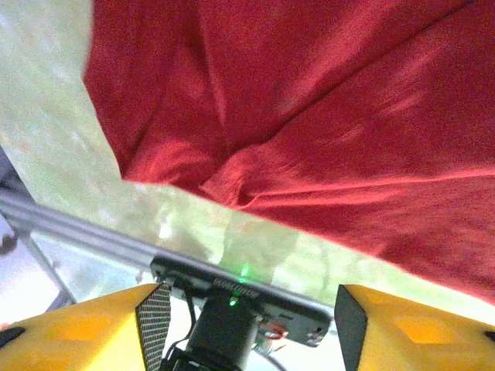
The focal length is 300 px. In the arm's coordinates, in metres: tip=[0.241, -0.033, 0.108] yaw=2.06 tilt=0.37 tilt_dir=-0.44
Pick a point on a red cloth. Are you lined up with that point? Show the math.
Red cloth: at (334, 119)
Going straight down, the gripper lands at: (302, 136)
Offset right in the image ≈ 0.014 m
Offset up in the image ≈ 0.011 m
Image right, in the arm's axes = (cos(yaw), sin(yaw)) = (cos(2.06), sin(2.06)) = (-0.470, 0.883)
Image up, in the arm's axes = (-sin(yaw), cos(yaw)) = (-0.883, -0.470)
Move = offset right × image right + offset up × image up = 0.014 × (-0.470, 0.883) + 0.011 × (-0.883, -0.470) = (-0.016, 0.007) m
Goal = tip + move = (0.241, -0.033) + (-0.016, 0.007) = (0.225, -0.026) m
Length of the move = √((-0.016)² + 0.007²) = 0.017 m
Lined up (within 0.02 m)? 0.017 < 0.02, so yes
